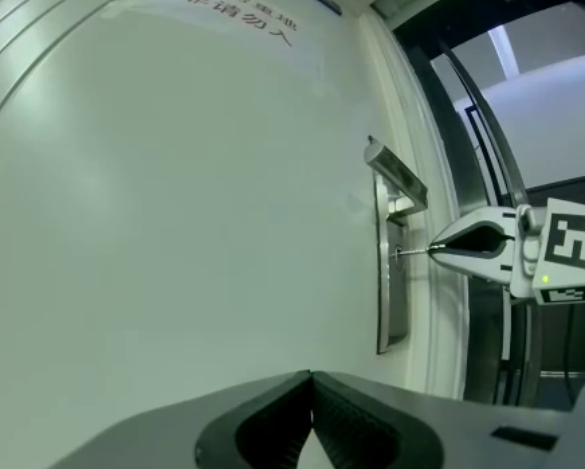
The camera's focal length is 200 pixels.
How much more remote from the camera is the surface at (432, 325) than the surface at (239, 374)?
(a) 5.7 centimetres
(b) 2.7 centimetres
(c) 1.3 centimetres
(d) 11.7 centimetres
(d) 11.7 centimetres
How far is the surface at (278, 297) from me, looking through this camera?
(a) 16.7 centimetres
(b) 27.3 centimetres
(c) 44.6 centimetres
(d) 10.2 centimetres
(a) 16.7 centimetres
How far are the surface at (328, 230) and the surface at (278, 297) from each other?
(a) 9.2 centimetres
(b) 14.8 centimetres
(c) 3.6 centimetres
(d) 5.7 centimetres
(a) 9.2 centimetres
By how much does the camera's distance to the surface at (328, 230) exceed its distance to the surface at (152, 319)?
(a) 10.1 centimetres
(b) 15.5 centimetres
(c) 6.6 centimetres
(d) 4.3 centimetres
(a) 10.1 centimetres
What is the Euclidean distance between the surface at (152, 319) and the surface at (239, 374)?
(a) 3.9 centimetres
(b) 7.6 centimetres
(b) 7.6 centimetres
